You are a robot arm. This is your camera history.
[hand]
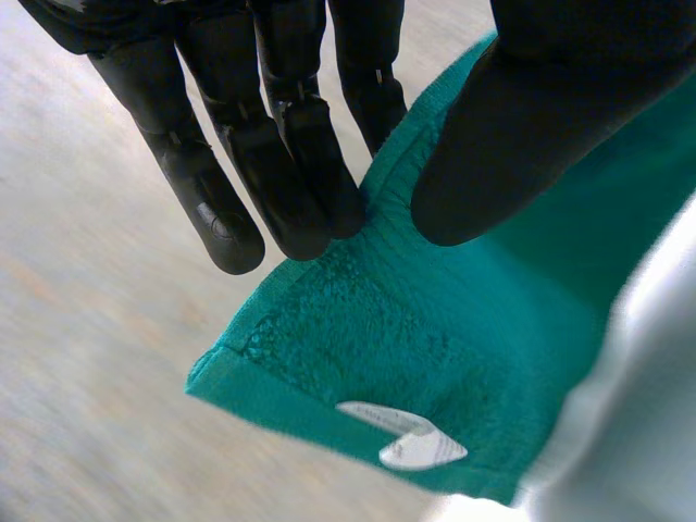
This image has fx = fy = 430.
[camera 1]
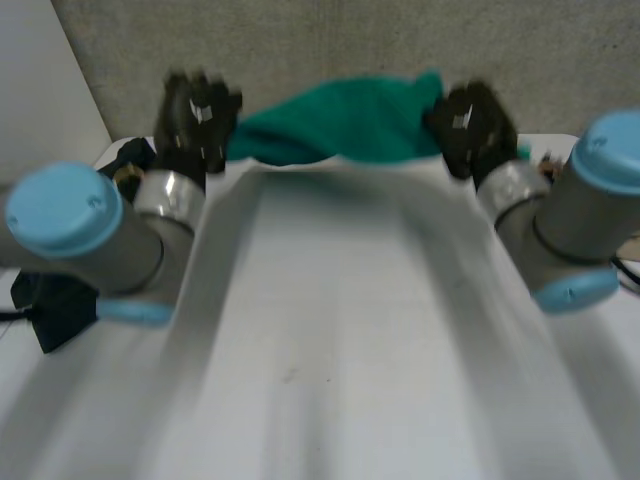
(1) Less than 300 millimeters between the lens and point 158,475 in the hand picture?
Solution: no
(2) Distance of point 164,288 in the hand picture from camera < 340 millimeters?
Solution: no
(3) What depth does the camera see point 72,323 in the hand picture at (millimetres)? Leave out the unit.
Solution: 552
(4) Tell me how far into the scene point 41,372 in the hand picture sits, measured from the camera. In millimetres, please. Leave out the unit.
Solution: 539
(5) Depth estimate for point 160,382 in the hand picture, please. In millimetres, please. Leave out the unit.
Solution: 545
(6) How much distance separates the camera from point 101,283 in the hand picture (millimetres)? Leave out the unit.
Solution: 564
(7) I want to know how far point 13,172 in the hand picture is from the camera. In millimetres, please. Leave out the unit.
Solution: 584
